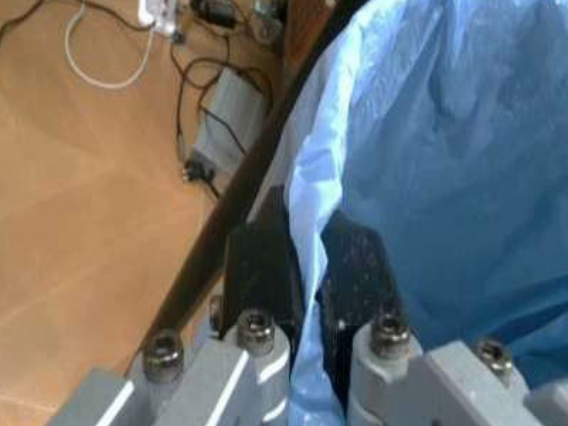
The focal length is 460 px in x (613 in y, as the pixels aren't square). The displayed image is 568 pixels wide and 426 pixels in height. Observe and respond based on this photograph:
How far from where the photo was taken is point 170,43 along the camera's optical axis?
1197 mm

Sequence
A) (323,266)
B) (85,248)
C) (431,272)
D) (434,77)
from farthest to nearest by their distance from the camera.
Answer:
1. (85,248)
2. (431,272)
3. (434,77)
4. (323,266)

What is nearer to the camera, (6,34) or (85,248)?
(85,248)

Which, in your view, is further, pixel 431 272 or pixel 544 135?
pixel 431 272

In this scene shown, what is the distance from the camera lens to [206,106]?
3.607 ft

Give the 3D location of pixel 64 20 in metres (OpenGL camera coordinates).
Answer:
(-0.520, 0.342, -1.050)

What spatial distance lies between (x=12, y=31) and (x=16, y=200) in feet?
1.089

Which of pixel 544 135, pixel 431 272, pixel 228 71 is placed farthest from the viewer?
pixel 228 71

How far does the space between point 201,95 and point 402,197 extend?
3.395 ft

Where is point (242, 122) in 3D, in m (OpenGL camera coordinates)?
(-0.103, 0.169, -1.135)

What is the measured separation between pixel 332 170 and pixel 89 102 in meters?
1.005

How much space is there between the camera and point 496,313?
23.1 centimetres

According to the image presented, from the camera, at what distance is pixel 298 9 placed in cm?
119.7

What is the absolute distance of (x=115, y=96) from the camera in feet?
3.382

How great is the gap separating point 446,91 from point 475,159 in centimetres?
3.5

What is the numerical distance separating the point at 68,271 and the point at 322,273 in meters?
0.819

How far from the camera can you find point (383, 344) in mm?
83

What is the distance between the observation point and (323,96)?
110 mm

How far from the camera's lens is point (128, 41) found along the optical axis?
1.123m

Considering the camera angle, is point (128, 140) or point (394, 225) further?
point (128, 140)

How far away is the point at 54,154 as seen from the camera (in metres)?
0.892

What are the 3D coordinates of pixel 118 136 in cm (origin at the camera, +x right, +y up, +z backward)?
(-36.5, 12.7, -98.8)

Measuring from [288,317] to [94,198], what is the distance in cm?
89.1
